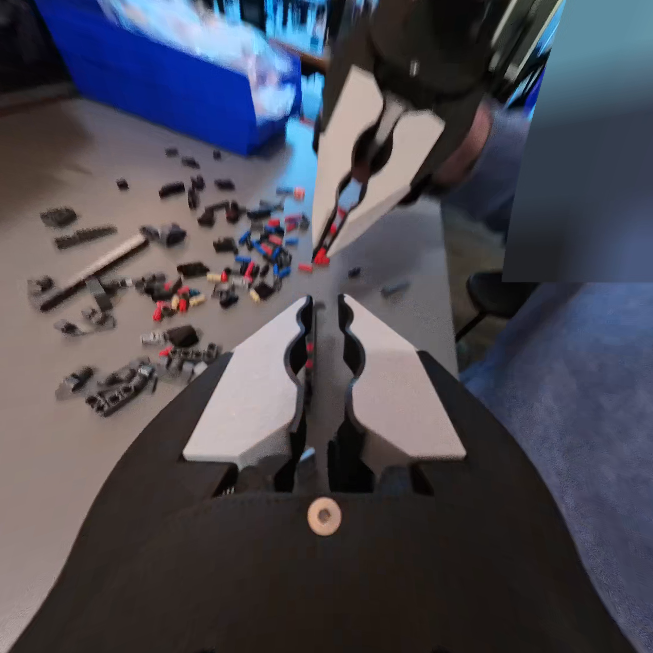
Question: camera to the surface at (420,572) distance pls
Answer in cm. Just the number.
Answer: 4.3

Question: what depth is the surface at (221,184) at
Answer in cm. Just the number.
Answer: 34.4

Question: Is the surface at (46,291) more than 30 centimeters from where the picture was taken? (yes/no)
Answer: No.

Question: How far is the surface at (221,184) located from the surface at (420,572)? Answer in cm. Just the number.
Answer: 39.9

